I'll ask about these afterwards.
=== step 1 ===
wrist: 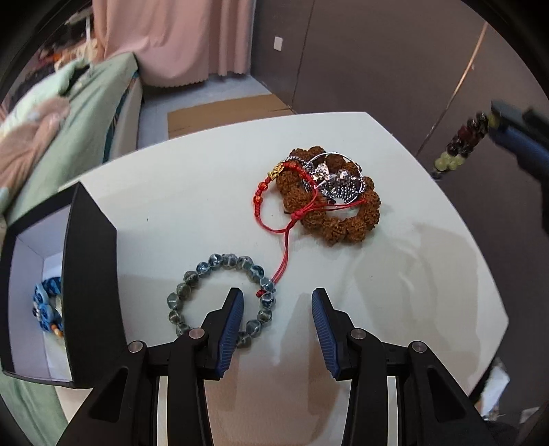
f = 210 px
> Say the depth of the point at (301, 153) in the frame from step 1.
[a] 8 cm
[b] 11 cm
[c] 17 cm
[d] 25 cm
c
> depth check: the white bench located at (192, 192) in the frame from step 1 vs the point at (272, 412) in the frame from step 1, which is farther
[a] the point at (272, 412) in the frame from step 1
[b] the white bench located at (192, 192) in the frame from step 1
b
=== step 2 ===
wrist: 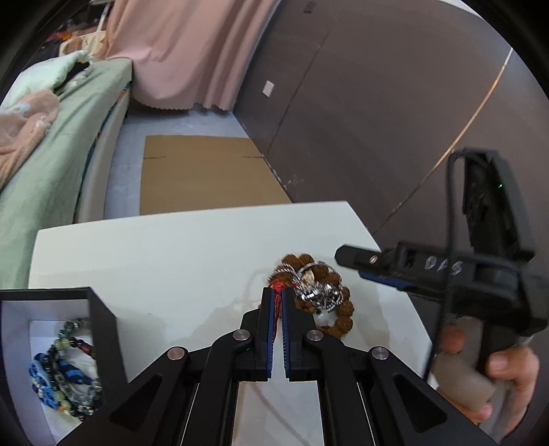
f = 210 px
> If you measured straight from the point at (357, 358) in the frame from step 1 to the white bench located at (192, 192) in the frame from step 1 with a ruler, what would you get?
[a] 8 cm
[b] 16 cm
b
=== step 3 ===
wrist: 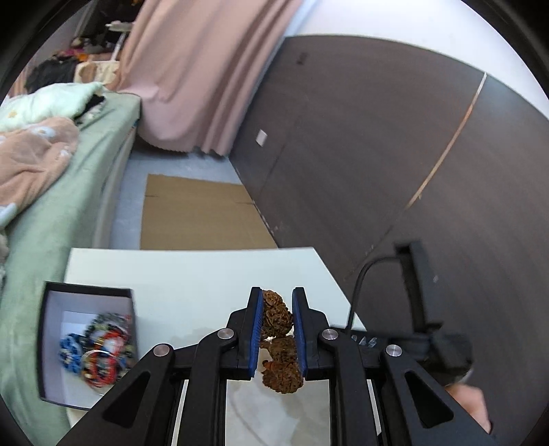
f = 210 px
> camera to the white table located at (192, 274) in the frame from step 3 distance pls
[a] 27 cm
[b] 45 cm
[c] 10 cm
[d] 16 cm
a
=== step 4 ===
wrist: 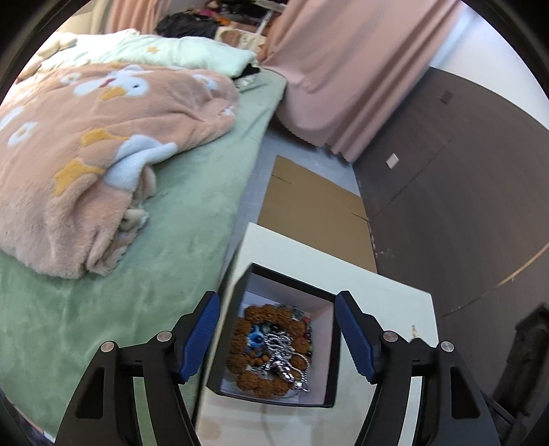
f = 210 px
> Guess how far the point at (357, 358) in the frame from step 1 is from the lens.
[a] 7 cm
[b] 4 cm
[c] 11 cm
a
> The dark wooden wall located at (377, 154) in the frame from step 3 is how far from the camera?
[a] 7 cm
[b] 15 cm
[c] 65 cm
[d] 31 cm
c
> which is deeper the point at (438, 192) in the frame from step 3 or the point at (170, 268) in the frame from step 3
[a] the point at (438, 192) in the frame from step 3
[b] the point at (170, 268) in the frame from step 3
a
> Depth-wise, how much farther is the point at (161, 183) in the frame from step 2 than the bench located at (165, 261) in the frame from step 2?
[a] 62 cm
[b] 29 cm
a
